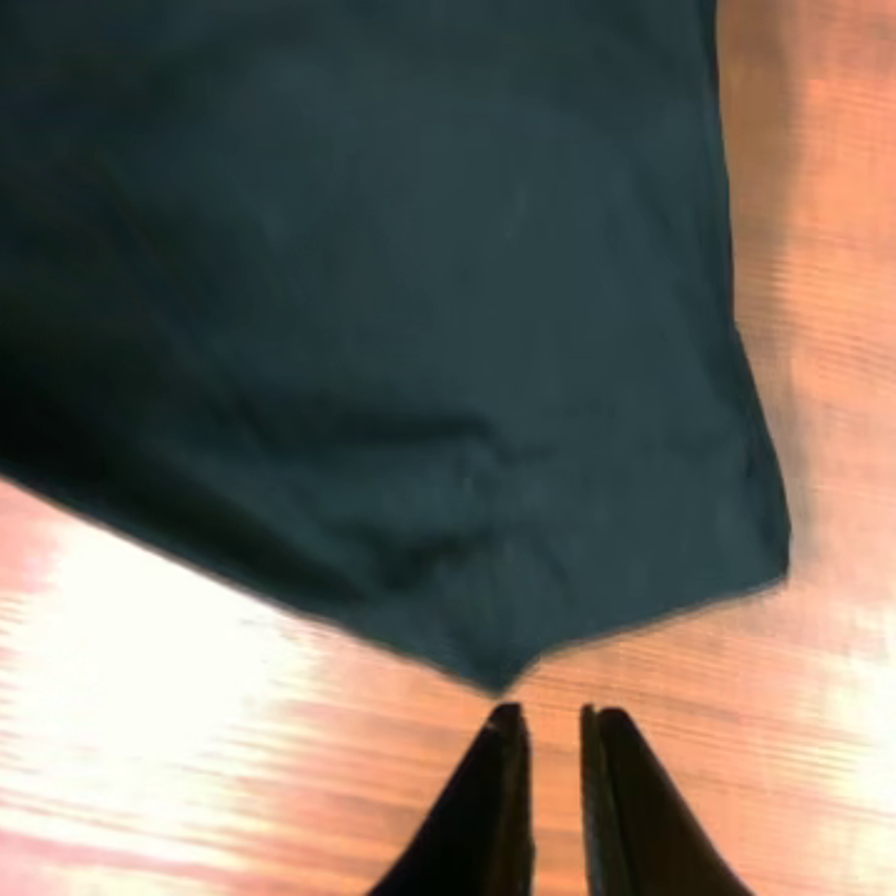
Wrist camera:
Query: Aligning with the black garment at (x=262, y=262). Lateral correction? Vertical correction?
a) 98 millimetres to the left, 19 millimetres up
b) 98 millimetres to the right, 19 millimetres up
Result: a
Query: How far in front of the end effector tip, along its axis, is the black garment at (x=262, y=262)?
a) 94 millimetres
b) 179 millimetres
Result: b
